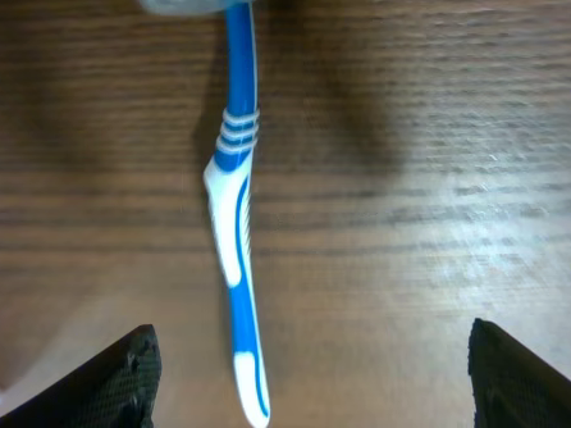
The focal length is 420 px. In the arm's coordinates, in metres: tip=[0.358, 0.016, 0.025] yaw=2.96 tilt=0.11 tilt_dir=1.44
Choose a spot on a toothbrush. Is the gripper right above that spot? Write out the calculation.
Toothbrush: pixel (228, 173)
Where the gripper would land: (299, 249)
Gap right in the image ≈ -0.016 m
Gap up in the image ≈ 0.032 m
Image right, in the arm's axes = (cos(yaw), sin(yaw)) = (cos(2.96), sin(2.96)) = (-0.984, 0.181)
Image up, in the arm's axes = (-sin(yaw), cos(yaw)) = (-0.181, -0.984)
Move = gap right * image right + gap up * image up = -0.016 * (-0.984, 0.181) + 0.032 * (-0.181, -0.984) = (0.010, -0.034) m
Target = tip + move = (0.358, 0.016) + (0.010, -0.034) = (0.368, -0.018) m
Length of the move = sqrt(0.010^2 + (-0.034)^2) = 0.035 m
Lined up (within 0.02 m)? 0.035 >= 0.02, so no
